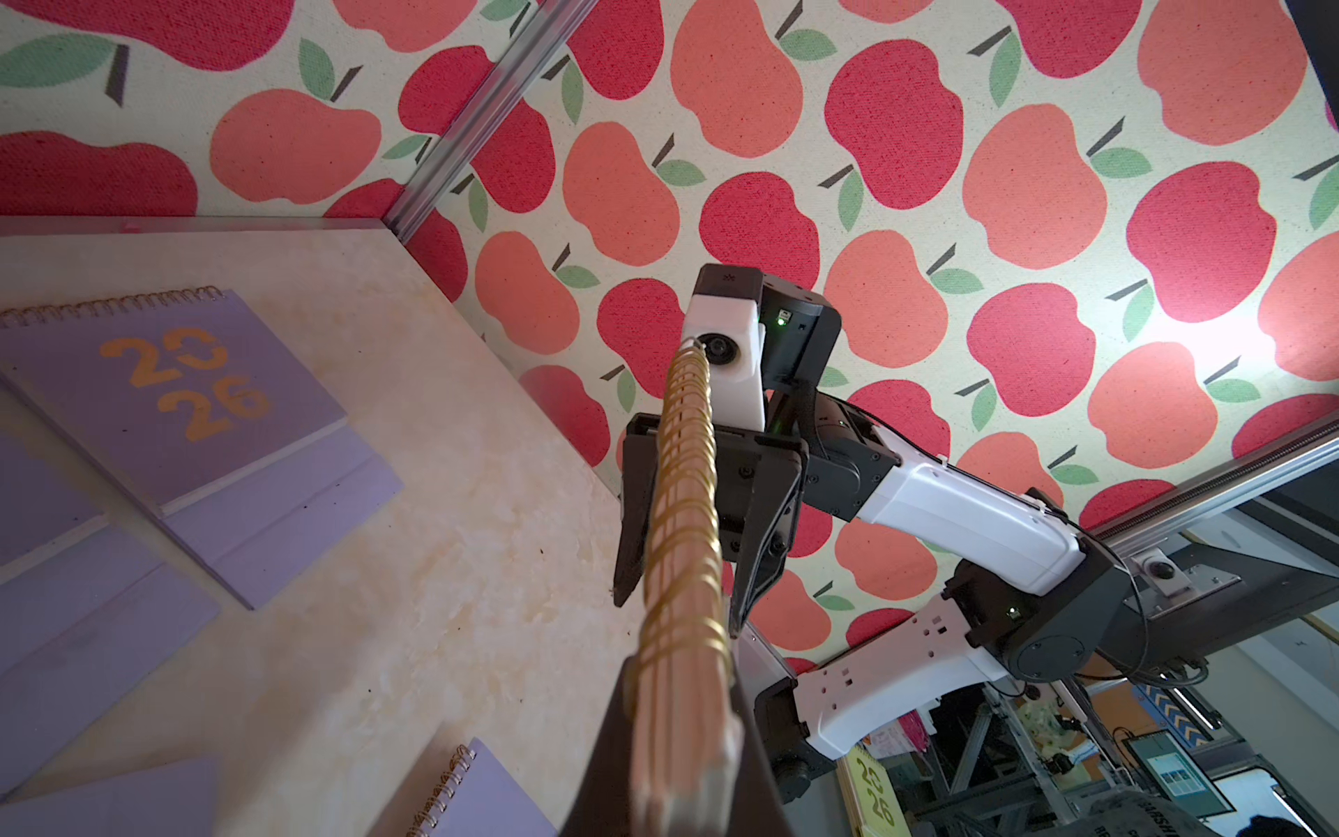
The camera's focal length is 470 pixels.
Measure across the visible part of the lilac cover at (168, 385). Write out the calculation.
Real span ≈ 13.6 cm
Edges: (130, 309), (215, 480)
Span in pixels = √((215 - 130)² + (480 - 309)²) = 191 px
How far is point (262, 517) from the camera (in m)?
0.331
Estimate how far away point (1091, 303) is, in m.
0.613
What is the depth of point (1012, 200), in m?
0.589
